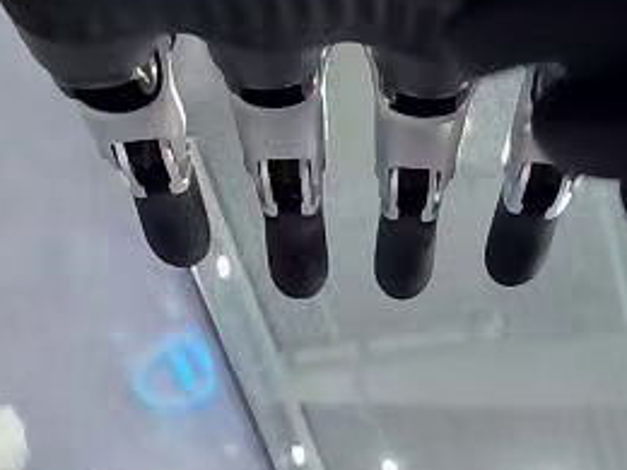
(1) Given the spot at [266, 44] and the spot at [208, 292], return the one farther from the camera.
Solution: the spot at [208, 292]
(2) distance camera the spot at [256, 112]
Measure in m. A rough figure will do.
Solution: 0.16 meters
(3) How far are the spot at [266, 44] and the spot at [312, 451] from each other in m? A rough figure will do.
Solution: 0.58 meters
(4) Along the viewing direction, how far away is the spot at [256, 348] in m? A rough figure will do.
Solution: 0.64 meters
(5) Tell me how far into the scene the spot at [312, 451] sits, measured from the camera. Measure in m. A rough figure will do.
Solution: 0.63 meters
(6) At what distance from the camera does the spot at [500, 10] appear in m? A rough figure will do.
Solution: 0.06 meters
